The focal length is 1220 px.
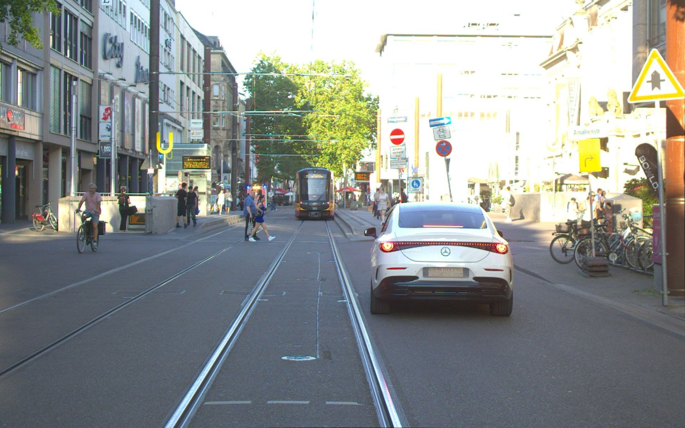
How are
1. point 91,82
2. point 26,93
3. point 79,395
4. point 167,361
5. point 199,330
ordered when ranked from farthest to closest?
point 91,82 > point 26,93 > point 199,330 > point 167,361 > point 79,395

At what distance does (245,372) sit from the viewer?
10606 millimetres

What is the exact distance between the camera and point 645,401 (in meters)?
9.44

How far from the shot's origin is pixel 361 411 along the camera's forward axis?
347 inches

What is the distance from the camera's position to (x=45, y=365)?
36.5 ft

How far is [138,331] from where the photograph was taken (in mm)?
13725

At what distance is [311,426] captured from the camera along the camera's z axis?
8.23 metres

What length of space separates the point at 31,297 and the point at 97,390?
346 inches

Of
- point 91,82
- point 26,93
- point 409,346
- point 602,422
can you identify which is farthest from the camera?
point 91,82

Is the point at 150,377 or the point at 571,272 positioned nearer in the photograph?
the point at 150,377

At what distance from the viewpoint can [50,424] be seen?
8.14 meters

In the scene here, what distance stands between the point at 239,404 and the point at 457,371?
2.38 metres

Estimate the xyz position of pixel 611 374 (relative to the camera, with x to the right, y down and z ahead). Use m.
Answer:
(2.41, 1.45, 10.87)

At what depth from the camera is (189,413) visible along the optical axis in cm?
879

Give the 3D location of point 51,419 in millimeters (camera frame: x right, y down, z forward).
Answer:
(-1947, 1407, 8252)

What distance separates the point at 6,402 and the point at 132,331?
4.59 meters

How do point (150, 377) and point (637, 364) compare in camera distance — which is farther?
point (637, 364)

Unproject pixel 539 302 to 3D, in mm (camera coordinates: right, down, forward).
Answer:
(2972, 1384, 18257)

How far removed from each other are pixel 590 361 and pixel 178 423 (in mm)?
4810

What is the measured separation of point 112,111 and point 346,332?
6098 centimetres

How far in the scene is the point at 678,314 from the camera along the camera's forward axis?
1671cm

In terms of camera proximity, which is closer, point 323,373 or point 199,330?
point 323,373

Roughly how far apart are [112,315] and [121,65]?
213 ft
